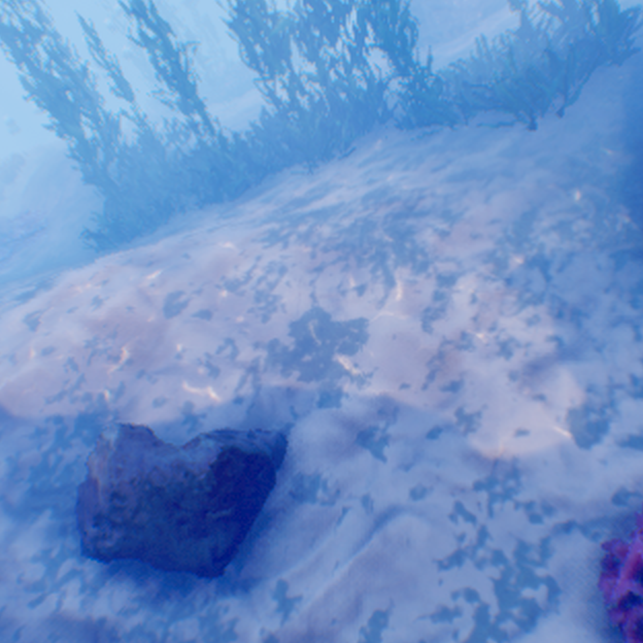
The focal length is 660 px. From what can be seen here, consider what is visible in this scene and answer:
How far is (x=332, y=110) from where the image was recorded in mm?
14534

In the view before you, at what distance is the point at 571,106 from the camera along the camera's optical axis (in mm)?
10496

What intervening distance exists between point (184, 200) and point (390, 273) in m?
9.20

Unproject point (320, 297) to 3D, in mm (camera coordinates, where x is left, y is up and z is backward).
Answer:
(-15, 314, -8942)

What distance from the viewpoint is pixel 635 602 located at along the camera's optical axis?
5.21 metres

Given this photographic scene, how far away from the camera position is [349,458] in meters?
7.20

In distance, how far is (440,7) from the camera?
21291mm

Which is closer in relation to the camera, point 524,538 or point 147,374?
point 524,538

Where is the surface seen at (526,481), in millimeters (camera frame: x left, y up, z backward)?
(-2068, -1602, -6465)

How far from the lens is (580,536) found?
6000 mm

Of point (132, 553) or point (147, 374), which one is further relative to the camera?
point (147, 374)

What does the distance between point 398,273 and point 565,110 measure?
4398 millimetres

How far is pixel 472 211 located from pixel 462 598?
17.4 ft

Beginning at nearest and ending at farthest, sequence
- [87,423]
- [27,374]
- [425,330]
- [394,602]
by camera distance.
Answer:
[394,602] → [425,330] → [87,423] → [27,374]

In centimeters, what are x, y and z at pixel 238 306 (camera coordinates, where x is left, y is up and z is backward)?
(112, 21, -922)

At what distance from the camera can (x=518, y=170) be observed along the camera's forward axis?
965 cm

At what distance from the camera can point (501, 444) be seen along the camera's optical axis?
22.2 ft

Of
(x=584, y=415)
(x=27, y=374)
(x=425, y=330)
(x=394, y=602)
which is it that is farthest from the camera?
(x=27, y=374)

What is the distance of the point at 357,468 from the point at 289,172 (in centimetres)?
935

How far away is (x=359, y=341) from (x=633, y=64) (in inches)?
282

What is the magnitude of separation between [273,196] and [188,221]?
2.39m

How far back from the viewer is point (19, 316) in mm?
10241

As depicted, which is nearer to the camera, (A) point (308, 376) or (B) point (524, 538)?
(B) point (524, 538)
